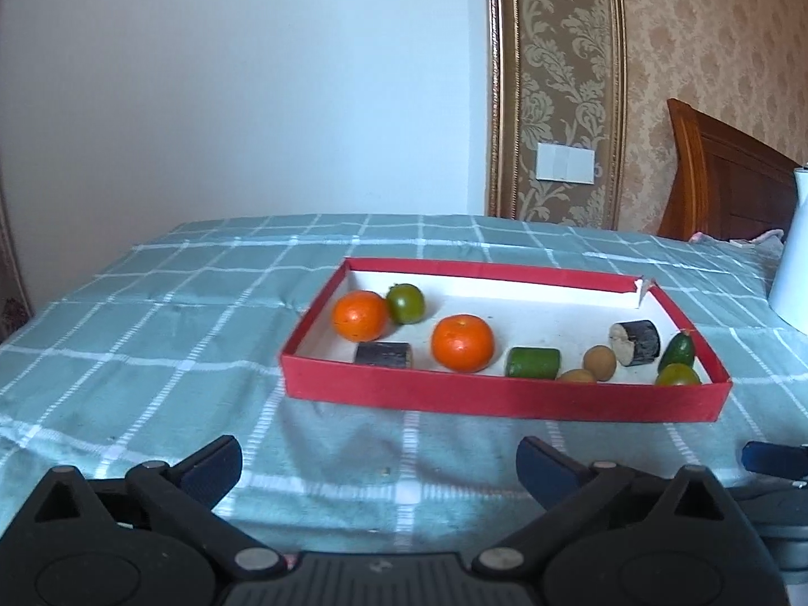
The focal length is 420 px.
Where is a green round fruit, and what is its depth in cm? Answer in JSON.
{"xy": [405, 300], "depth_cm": 34.2}
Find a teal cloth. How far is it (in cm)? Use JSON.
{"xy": [155, 358], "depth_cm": 31.7}
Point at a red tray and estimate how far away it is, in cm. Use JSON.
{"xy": [532, 303], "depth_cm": 38.9}
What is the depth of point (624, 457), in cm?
21.3
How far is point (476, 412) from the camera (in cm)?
25.0
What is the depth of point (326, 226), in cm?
65.9
